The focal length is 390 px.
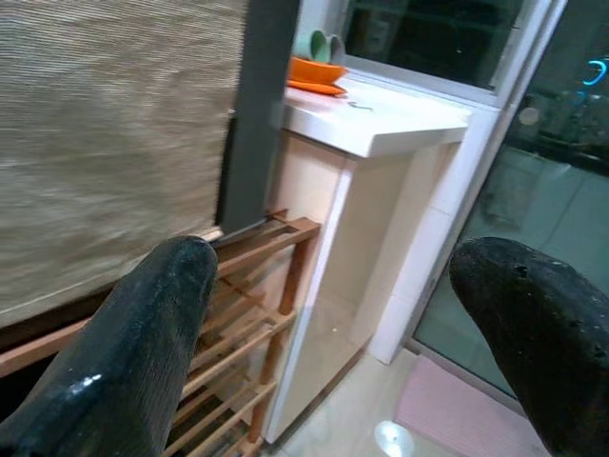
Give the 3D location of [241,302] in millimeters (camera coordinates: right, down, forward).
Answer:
(-117, 144, 712)

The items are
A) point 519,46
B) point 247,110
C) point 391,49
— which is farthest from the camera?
point 391,49

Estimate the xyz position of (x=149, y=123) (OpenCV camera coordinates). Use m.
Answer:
(-0.124, -0.082, 0.307)

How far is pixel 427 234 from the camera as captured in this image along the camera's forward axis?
40.43 inches

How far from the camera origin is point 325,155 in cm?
59.0

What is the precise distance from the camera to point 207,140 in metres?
0.369

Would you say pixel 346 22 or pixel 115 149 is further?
pixel 346 22

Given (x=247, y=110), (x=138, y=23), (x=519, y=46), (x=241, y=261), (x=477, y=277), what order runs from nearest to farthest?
(x=477, y=277), (x=138, y=23), (x=247, y=110), (x=241, y=261), (x=519, y=46)

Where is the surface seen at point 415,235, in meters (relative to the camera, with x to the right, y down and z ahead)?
(0.301, 0.029, 1.032)

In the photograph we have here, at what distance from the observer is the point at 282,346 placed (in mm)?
728

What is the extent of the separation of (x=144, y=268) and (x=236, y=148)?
0.348 metres

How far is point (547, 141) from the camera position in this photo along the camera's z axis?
3.285ft

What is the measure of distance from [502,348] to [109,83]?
0.288 m

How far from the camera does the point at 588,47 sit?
91.3 centimetres

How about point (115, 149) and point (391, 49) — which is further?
point (391, 49)

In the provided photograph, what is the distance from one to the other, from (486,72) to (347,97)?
368 mm

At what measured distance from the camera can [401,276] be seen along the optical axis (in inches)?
42.69

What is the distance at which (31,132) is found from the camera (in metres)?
0.242

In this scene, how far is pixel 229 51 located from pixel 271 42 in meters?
0.067

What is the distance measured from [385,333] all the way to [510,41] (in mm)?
836

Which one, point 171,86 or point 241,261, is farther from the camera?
point 241,261

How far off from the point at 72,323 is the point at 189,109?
21.0cm

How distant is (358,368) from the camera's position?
1135 mm
